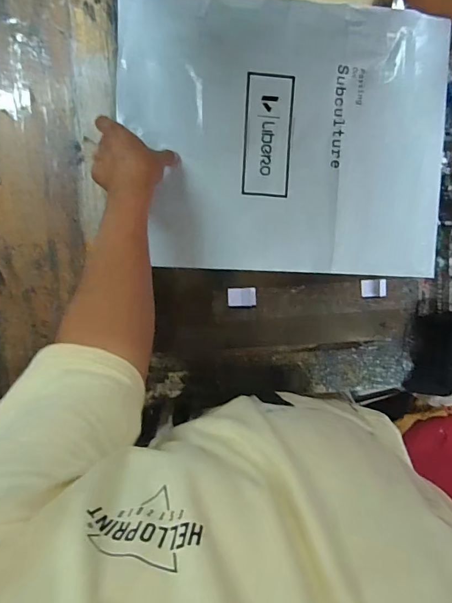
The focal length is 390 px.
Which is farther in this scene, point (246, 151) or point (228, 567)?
point (246, 151)

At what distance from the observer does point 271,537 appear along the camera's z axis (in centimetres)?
23.5

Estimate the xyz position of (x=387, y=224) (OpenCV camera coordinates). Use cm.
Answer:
(25.7, -12.2, 61.3)

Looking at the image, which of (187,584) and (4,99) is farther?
(4,99)

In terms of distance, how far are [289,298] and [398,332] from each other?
0.632 feet

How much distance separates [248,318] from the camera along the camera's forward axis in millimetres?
623

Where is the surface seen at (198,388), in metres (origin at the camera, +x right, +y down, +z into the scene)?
(-0.042, 0.138, 0.636)

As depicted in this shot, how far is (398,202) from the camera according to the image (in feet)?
2.003

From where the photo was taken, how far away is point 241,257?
61.6 cm

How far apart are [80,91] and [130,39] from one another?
4.21 inches

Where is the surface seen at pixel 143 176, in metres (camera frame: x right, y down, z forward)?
(-0.101, -0.154, 0.490)

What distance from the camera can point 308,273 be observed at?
0.618 meters

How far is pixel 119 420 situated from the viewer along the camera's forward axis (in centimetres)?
34.7

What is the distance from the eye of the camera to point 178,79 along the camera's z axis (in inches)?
22.89

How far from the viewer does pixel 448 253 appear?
0.630 metres

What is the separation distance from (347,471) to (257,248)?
14.85 inches

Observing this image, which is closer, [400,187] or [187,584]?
[187,584]

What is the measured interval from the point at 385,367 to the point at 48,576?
563 mm

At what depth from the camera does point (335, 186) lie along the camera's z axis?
0.607m

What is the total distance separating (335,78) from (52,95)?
42.4cm

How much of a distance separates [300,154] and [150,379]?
1.377ft
